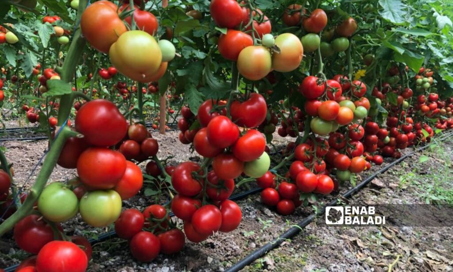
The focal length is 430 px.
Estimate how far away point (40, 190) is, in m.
0.659
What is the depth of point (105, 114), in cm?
66.9
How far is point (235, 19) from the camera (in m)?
0.809
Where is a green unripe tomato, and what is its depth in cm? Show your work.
Location: (100, 207)
Edges: (80, 213), (120, 201)
Span in pixels = sqrt((120 - 80)^2 + (213 - 201)^2) = 42 px
Physical span: about 6.6 cm
Depth = focal length * physical span / span in pixels = 430 * 6.6 / 42 = 67.6 cm
